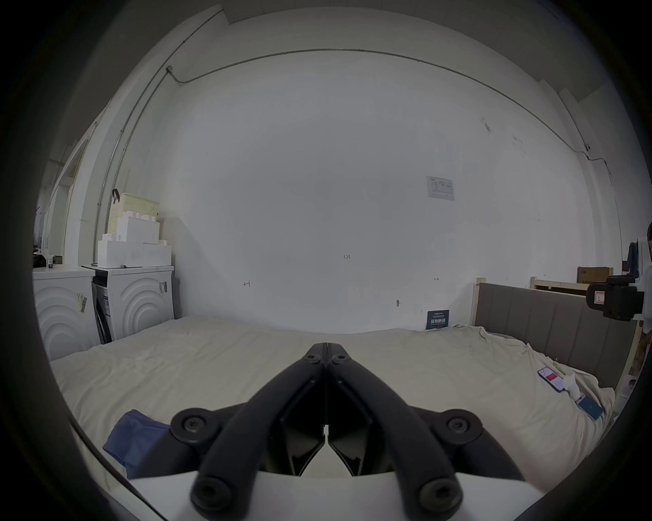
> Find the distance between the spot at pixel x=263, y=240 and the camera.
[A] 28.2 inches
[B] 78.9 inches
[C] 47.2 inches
[C] 47.2 inches
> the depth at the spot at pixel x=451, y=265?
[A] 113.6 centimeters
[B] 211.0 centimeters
[A] 113.6 centimeters
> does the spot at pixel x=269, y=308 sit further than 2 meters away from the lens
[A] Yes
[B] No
[B] No
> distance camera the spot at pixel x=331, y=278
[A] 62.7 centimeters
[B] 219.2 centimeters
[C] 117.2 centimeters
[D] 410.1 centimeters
[C] 117.2 centimeters
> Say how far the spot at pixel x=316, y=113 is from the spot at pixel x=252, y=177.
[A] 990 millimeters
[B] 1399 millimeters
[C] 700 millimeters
[C] 700 millimeters
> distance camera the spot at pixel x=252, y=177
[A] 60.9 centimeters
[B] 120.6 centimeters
[B] 120.6 centimeters
